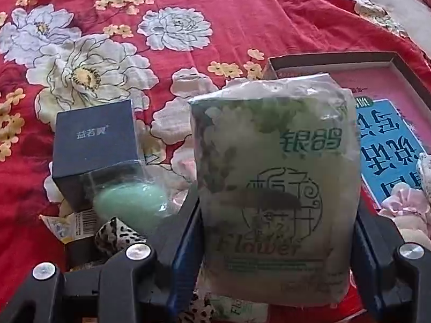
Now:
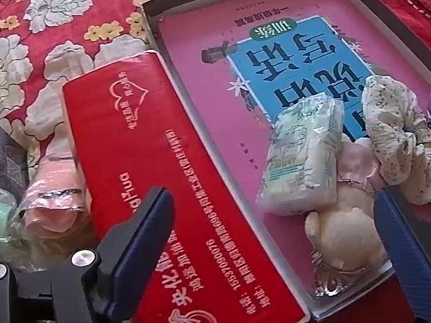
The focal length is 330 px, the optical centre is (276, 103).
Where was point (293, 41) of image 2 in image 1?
[371, 115]
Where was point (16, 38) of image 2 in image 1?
[132, 48]
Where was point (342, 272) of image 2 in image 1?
hidden
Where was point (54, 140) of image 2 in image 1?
[183, 147]
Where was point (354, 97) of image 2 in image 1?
[411, 162]
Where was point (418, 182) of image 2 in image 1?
out of view
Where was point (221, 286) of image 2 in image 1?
hidden
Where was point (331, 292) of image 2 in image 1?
hidden
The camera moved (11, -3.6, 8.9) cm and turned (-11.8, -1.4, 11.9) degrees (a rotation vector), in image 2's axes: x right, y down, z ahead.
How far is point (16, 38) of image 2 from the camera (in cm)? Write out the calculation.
In image 1: (132, 48)
Lens distortion: too large to triangulate
Depth by eye ≈ 29.3 cm
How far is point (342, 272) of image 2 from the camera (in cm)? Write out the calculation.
In image 1: hidden, so can't triangulate
Depth by eye ≈ 17.5 cm
